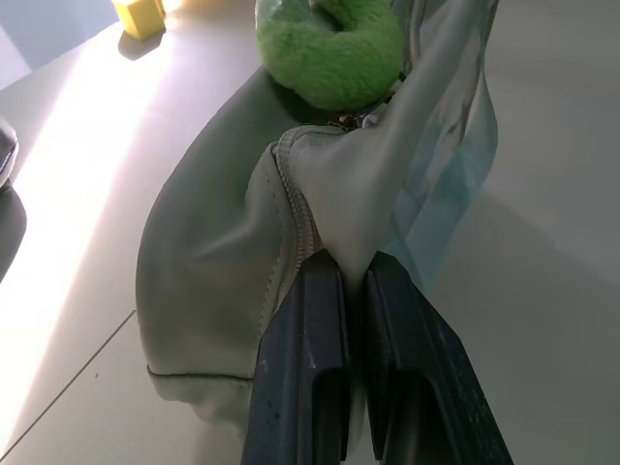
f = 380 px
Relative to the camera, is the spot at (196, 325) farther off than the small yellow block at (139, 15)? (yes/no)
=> no
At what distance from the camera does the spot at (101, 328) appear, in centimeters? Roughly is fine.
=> 24 cm
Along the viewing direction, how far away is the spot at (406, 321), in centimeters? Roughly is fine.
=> 7 cm
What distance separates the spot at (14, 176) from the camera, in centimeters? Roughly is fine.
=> 35 cm
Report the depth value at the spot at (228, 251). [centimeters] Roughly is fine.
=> 10 cm
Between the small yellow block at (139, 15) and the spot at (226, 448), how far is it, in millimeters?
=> 530 mm
